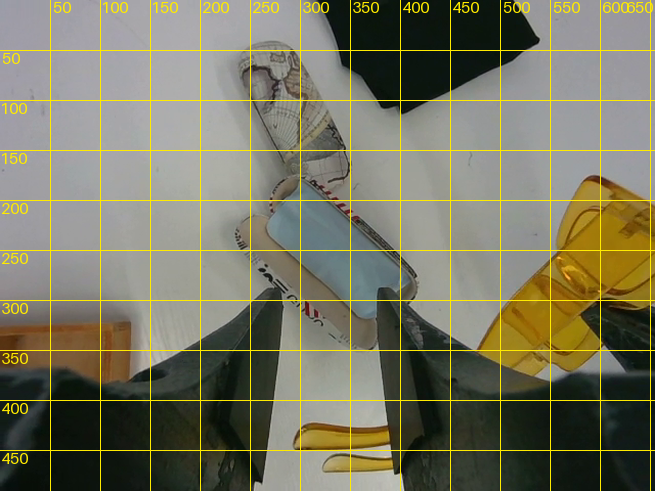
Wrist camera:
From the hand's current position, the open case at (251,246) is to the left.
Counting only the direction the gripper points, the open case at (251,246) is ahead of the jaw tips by 129mm.
